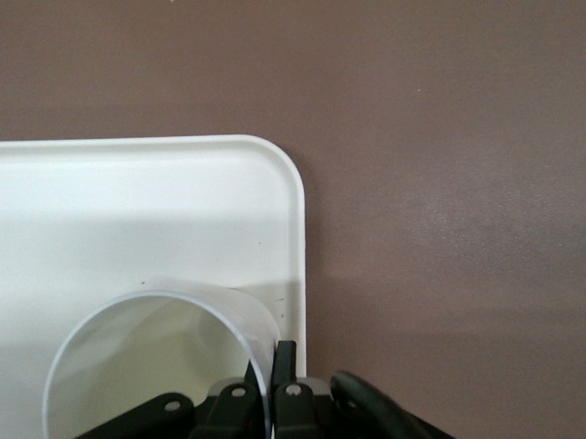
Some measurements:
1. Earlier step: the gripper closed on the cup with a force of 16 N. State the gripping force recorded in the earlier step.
16 N
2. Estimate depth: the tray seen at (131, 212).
203 mm.
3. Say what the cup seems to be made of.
Plastic, it seems
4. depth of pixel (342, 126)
201 mm.
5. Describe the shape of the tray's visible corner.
The tray's visible corner is rounded.
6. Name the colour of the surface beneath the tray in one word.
Brown
